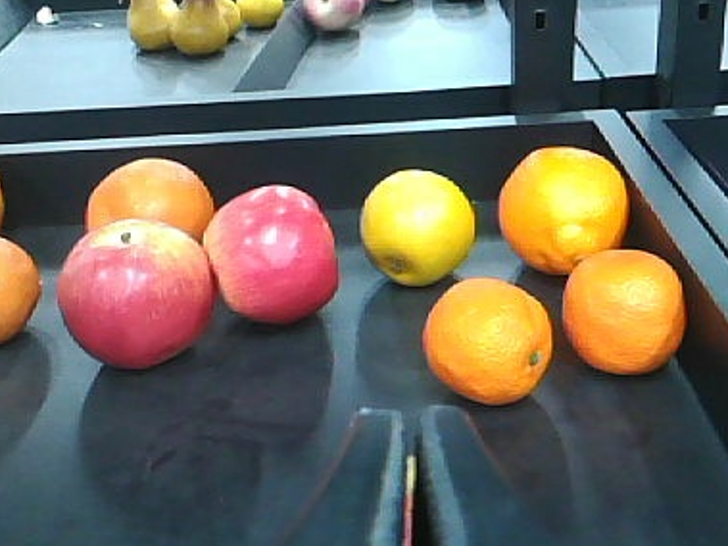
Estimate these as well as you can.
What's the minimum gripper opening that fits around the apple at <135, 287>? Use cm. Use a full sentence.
The apple at <135, 287> is roughly 9.3 cm across.
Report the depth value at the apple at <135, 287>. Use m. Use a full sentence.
Relative to the camera, the apple at <135, 287> sits at a depth of 0.584 m.
